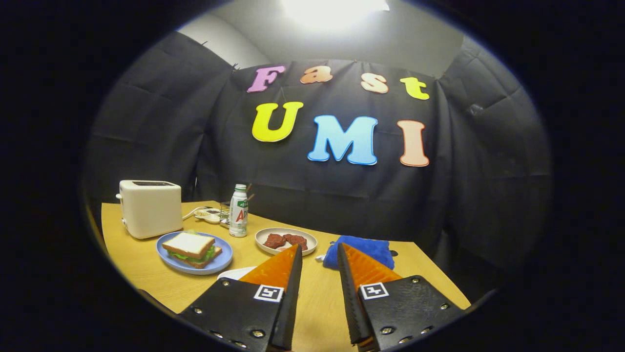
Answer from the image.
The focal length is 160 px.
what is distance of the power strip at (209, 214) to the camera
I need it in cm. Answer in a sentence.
Seen from the camera, the power strip at (209, 214) lies at a depth of 57 cm.
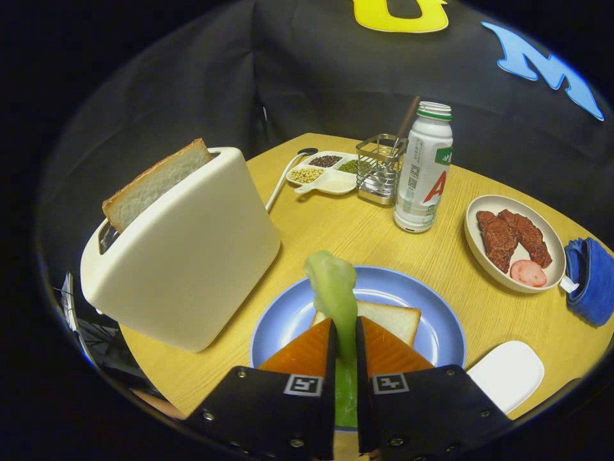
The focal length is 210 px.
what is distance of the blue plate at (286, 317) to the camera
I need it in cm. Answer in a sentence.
Seen from the camera, the blue plate at (286, 317) lies at a depth of 20 cm.
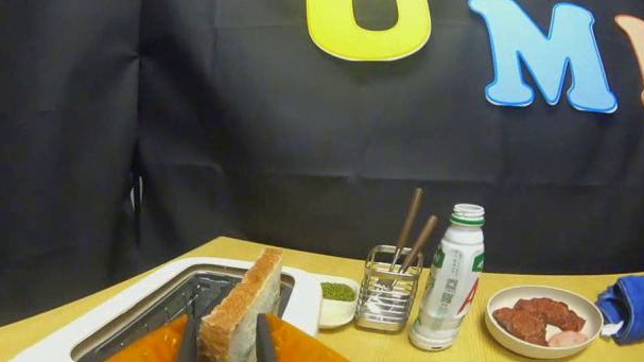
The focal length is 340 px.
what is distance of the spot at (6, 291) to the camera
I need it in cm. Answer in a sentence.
Seen from the camera, the spot at (6, 291) lies at a depth of 46 cm.
